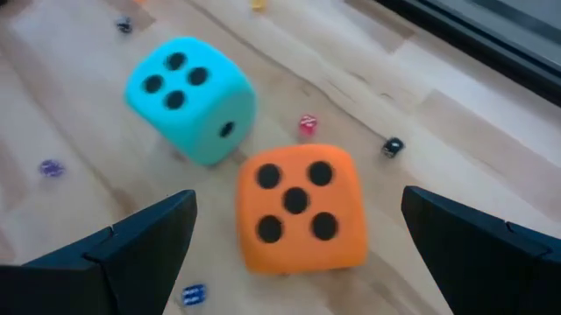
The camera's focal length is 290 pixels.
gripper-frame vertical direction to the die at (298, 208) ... down
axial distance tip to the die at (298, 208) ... 5.5 cm
